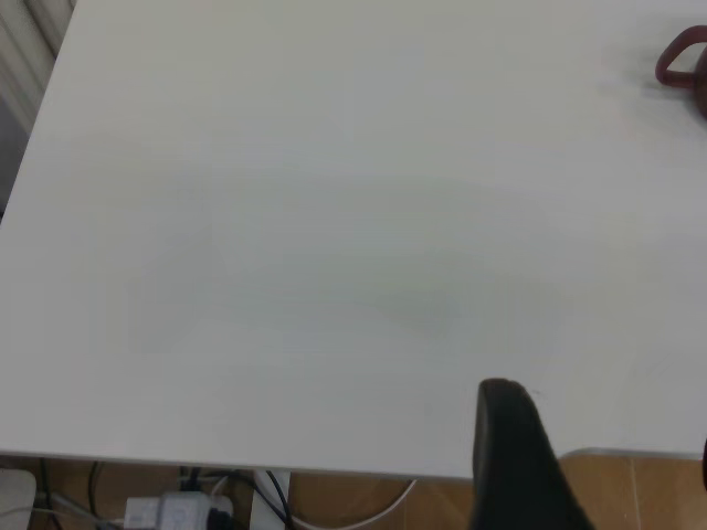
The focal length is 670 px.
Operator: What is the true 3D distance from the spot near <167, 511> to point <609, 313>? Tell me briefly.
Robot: I'd say 77.4 centimeters.
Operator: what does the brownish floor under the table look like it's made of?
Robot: tile, with visible grout lines
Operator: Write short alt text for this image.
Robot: A mostly empty white tabletop seen from above, with cables and a tan floor visible below its edge.
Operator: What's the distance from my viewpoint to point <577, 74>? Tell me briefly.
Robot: I'd estimate 58.9 centimeters.
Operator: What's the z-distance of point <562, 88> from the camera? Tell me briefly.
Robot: Depth: 58.3 centimeters.
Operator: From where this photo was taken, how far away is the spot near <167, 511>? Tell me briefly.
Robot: 101.7 centimeters.
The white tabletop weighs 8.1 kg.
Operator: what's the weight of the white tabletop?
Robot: The white tabletop weighs 8.1 kg.
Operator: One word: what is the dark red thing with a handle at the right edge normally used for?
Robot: drinking
